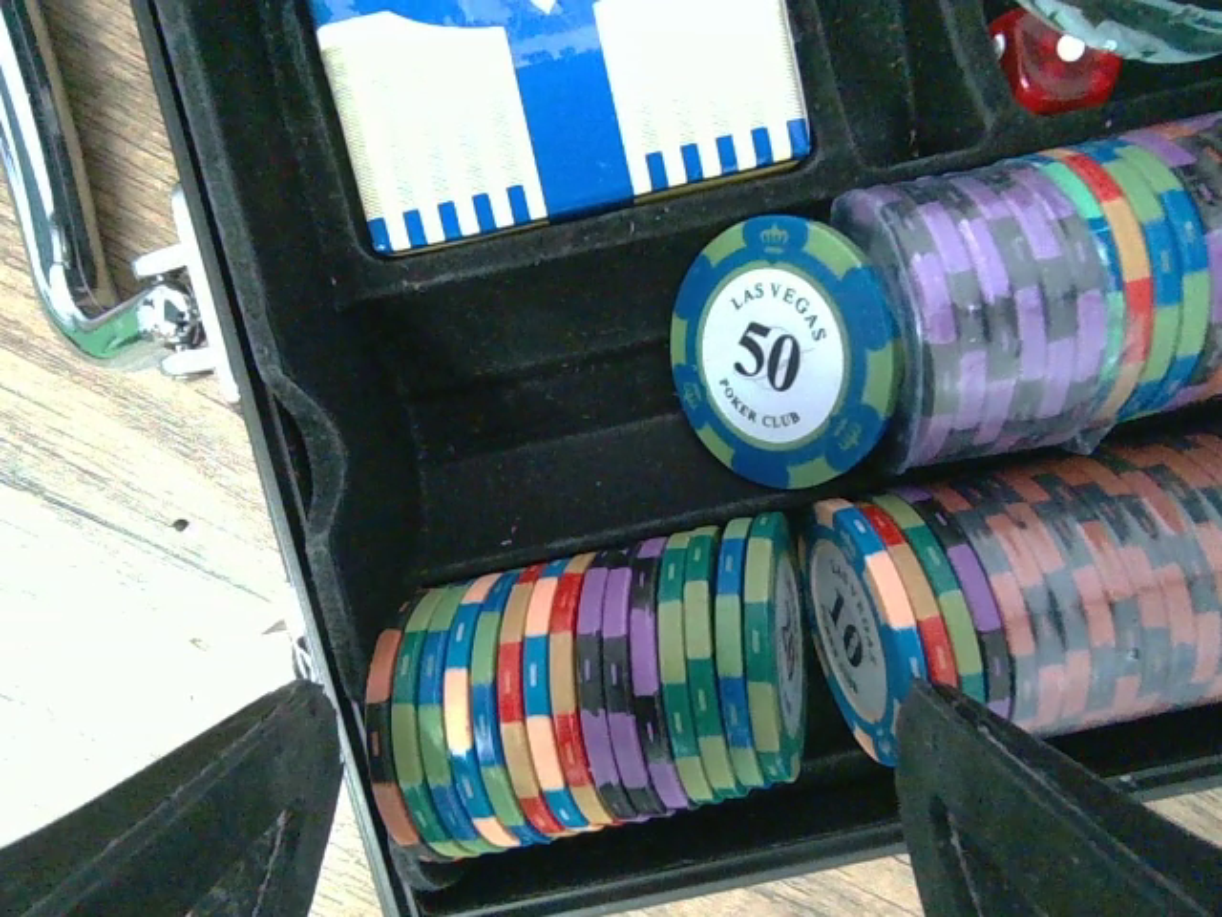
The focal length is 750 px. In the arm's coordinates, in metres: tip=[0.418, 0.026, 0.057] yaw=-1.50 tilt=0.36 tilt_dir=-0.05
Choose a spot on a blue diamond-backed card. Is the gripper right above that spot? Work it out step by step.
Blue diamond-backed card: at (493, 115)
Going straight down, the gripper lands at: (619, 727)
Offset right in the picture: about -0.016 m
Offset up in the picture: about 0.082 m
Picture right, in the arm's axes = (cos(yaw), sin(yaw)) = (cos(-1.50), sin(-1.50)) = (0.071, -0.997)
Picture up, in the arm's axes = (-sin(yaw), cos(yaw)) = (0.997, 0.071)
Move = offset right * picture right + offset up * picture up = -0.016 * (0.071, -0.997) + 0.082 * (0.997, 0.071) = (0.081, 0.022) m
Goal = tip + move = (0.418, 0.026) + (0.081, 0.022) = (0.499, 0.048) m
Length of the move = sqrt(0.081^2 + 0.022^2) = 0.084 m
Lined up (within 0.02 m)? 0.084 >= 0.02, so no
